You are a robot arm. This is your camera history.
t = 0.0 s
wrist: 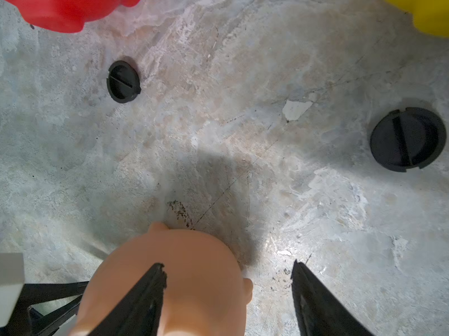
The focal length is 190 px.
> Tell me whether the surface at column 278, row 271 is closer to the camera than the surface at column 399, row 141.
no
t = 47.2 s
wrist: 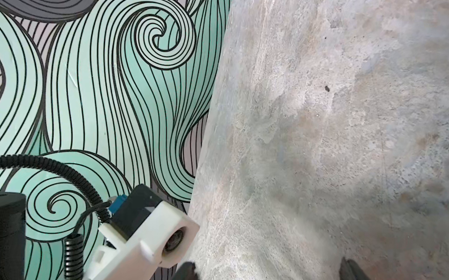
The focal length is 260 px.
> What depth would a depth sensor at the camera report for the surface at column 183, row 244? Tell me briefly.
Depth: 186 millimetres.
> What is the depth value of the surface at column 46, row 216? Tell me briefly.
Close to 465 millimetres.
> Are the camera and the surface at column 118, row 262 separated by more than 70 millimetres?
yes
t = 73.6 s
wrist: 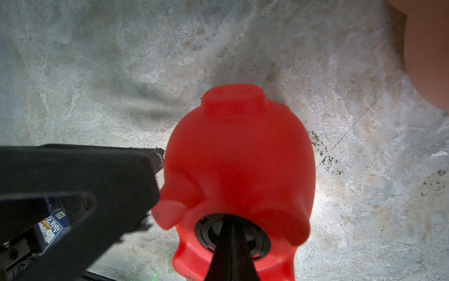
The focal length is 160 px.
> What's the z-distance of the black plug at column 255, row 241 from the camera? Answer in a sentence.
I'd estimate 84 millimetres.
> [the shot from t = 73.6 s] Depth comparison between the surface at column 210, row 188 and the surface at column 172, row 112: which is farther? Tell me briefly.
The surface at column 172, row 112, I'd say.
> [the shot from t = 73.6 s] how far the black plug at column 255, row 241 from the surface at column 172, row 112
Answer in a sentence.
It's about 145 millimetres.
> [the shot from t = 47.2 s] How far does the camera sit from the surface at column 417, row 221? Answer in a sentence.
It's 133 millimetres away.
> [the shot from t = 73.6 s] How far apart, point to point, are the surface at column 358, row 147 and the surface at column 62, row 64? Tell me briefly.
Estimated: 342 millimetres.
